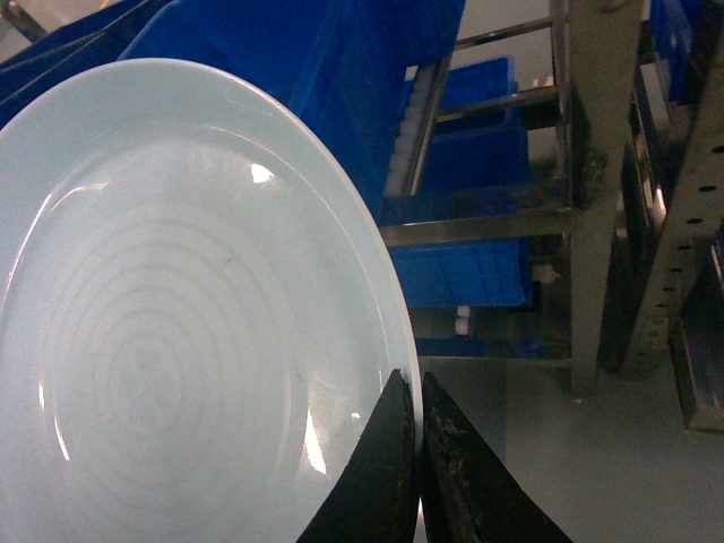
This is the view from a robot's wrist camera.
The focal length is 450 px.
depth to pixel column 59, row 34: 1118 mm
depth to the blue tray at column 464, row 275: 808 mm
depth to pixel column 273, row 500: 113 mm
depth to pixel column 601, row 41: 278 mm
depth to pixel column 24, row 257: 155 mm
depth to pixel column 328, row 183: 102 mm
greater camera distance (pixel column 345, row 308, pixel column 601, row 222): pixel column 601, row 222
